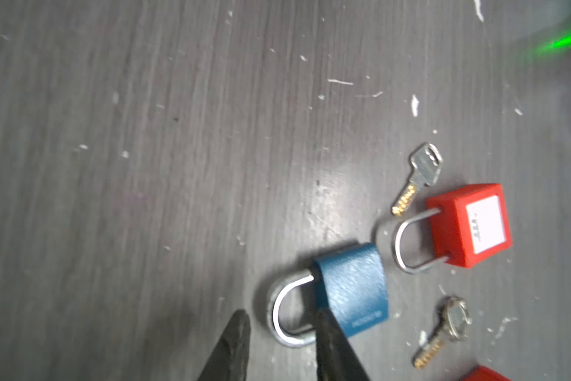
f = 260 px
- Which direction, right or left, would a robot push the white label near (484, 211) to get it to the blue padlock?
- Left
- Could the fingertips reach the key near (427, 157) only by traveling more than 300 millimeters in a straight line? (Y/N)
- N
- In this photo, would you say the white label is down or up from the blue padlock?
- Up
